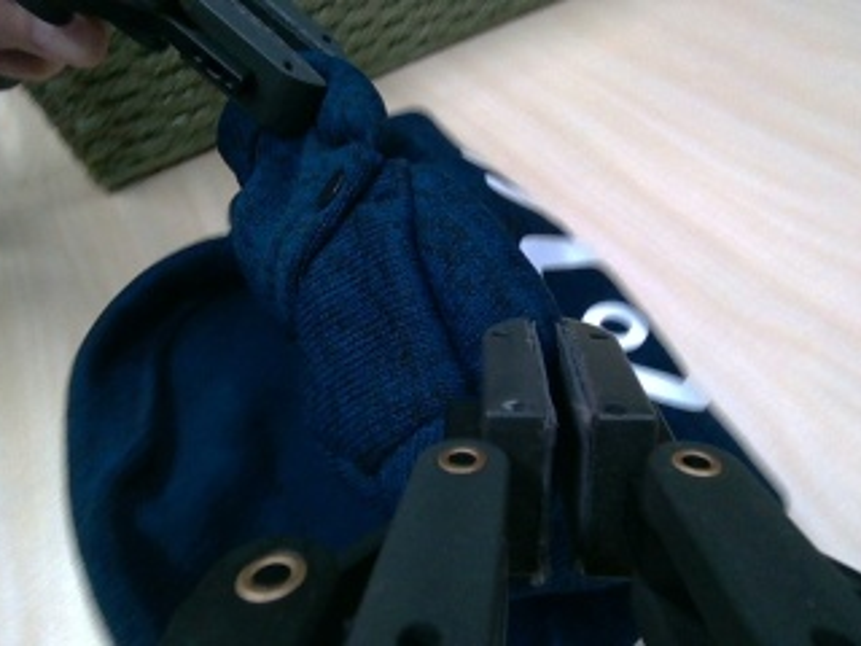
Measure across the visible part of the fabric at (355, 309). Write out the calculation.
Physical size ≈ 20.7 cm
Edges: (72, 401), (571, 241)
Size in the image = √((571 − 72)² + (401 − 241)²) = 524 px
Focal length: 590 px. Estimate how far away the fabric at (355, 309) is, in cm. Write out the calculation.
Distance from the camera = focal length × physical size / size in the image = 590 × 20.7 / 524 = 23.3 cm
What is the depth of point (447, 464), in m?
0.066
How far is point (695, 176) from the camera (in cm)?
27.9
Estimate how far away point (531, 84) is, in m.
0.340
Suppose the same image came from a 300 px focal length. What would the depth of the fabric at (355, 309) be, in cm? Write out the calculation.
Distance from the camera = focal length × physical size / size in the image = 300 × 20.7 / 524 = 11.9 cm
